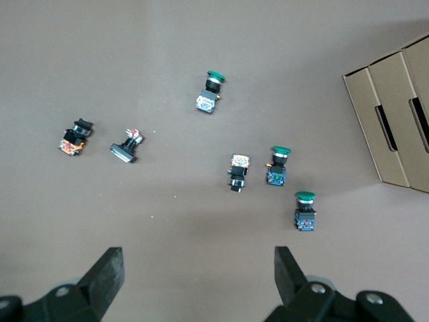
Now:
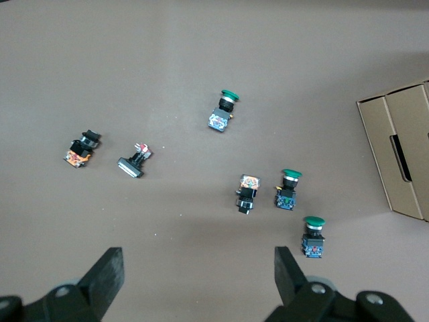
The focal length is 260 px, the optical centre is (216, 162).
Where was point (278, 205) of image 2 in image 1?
[269, 182]
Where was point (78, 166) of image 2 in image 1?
[72, 154]
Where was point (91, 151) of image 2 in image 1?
[84, 139]
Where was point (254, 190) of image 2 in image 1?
[244, 169]
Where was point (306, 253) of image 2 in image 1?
[299, 227]
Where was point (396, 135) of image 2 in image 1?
[381, 106]
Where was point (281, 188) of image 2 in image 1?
[271, 165]
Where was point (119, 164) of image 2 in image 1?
[112, 150]
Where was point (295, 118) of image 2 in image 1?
[282, 95]
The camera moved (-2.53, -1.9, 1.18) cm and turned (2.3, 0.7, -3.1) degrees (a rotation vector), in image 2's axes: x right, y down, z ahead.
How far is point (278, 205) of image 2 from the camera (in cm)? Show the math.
In image 1: (269, 182)
Lens distortion: small
With the camera's turn undone = (269, 182) rotated by (-2.3, -0.7, 3.1) degrees = (264, 195)
Shift in x = 264 − 278 = -14 px
Pixels from centre = 264 − 216 = 48 px
Depth = (focal length × move right − pixels from centre × move ahead) ÷ shift = (260 × (-2.53) − 48 × 1.18) ÷ (-14) = (-657.8 − 56.64) ÷ (-14) = -714.44 ÷ (-14) = 51.0 cm
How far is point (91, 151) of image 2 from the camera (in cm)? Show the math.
In image 1: (84, 139)
Lens distortion: small
With the camera's turn undone = (84, 139) rotated by (-2.3, -0.7, 3.1) degrees = (82, 142)
Shift in x = 82 − 91 = -9 px, too small to triangulate
Depth by eye ≈ 53.1 cm
